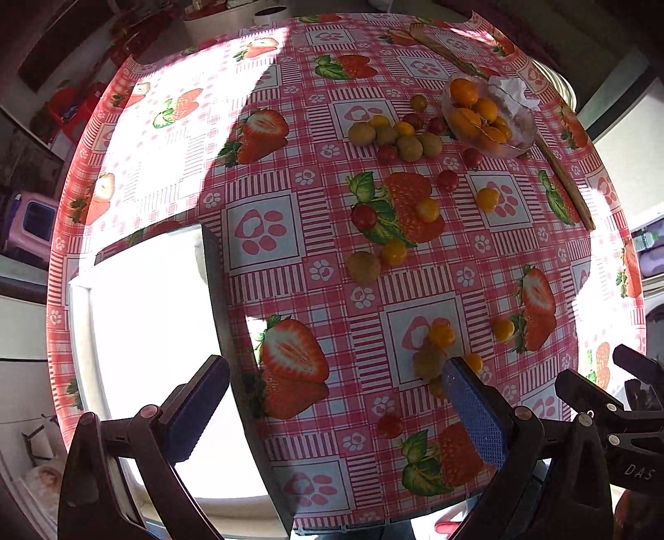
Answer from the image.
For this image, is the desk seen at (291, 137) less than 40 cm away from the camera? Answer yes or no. Yes.
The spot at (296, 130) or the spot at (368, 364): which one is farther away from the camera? spot at (296, 130)
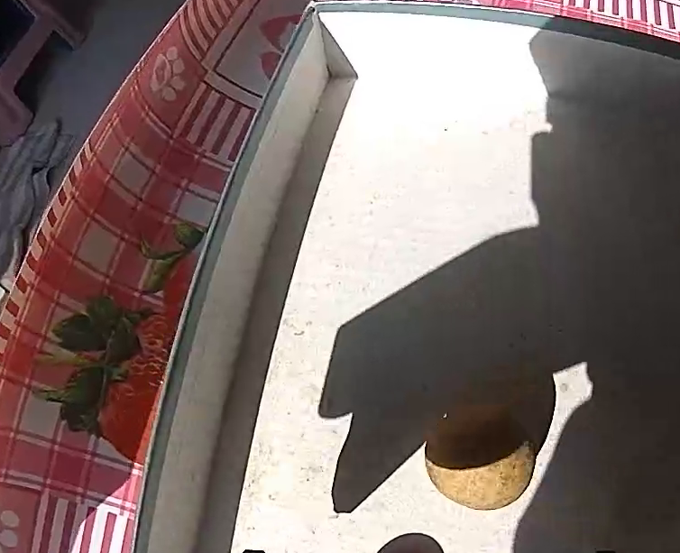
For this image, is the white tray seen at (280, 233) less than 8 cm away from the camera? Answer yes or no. No.
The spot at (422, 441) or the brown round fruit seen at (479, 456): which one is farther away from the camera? spot at (422, 441)
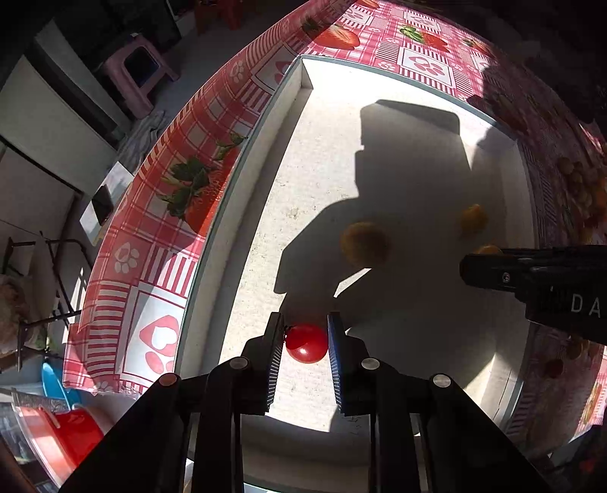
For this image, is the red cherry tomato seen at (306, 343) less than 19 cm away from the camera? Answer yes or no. Yes.
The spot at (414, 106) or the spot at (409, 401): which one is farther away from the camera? spot at (414, 106)
